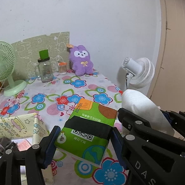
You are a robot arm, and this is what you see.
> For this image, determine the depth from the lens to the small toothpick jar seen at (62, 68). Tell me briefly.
Close to 23.5 inches.
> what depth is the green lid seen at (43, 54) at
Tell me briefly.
The depth is 17.9 inches.
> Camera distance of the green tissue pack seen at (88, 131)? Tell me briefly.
3.8 inches from the camera.
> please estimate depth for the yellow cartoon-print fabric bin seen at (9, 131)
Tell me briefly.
7.1 inches.
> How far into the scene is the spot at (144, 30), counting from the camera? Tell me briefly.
The camera is 30.1 inches from the spot at (144, 30).
